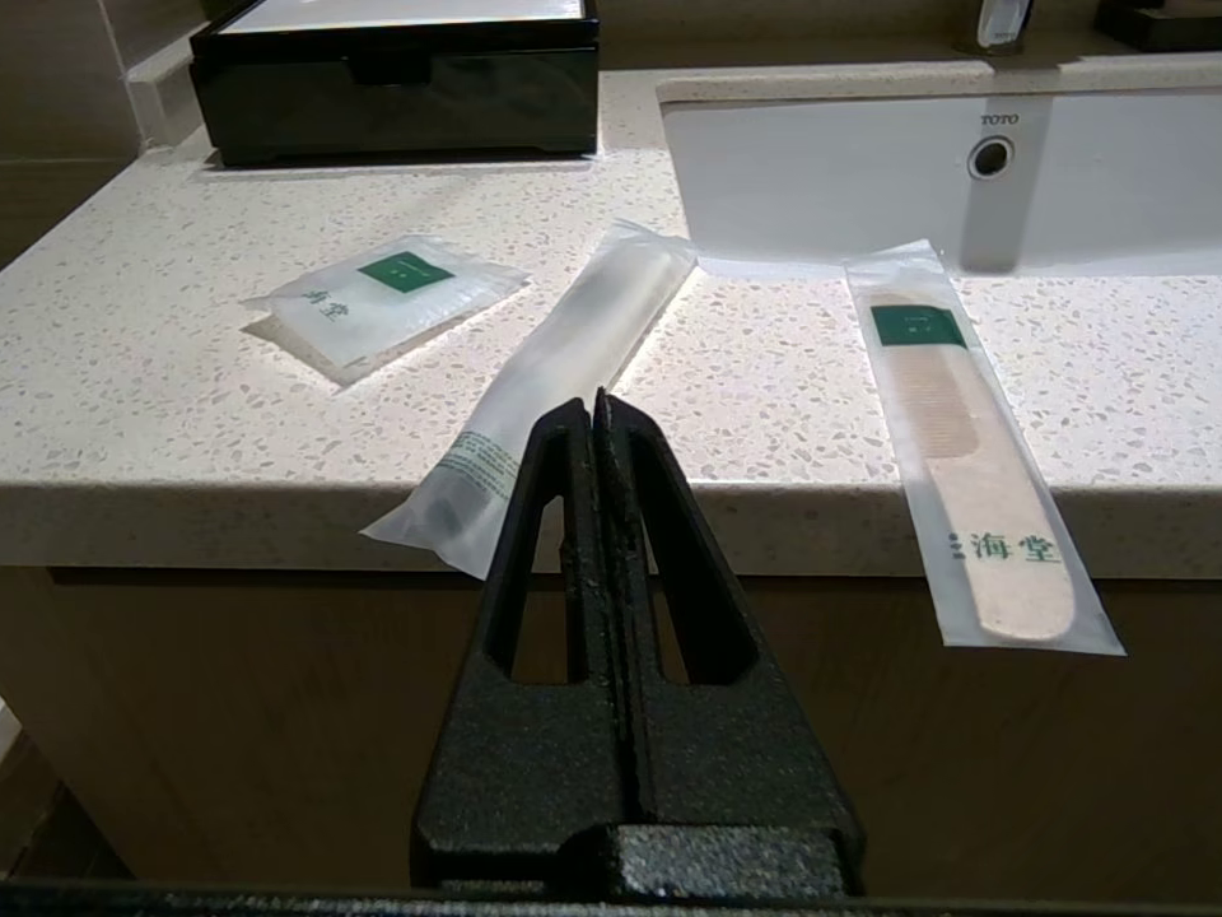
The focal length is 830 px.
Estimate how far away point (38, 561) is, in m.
0.281
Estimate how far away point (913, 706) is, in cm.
31.6
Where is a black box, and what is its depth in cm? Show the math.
Location: (447, 91)
Opposite edges: (194, 83), (597, 83)
Size in pixels = 597 - 194 = 403 px
Physical size ≈ 21.3 cm
Distance = focal length · physical size / size in pixels = 830 · 21.3 / 403 = 43.9 cm
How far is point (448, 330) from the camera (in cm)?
31.8
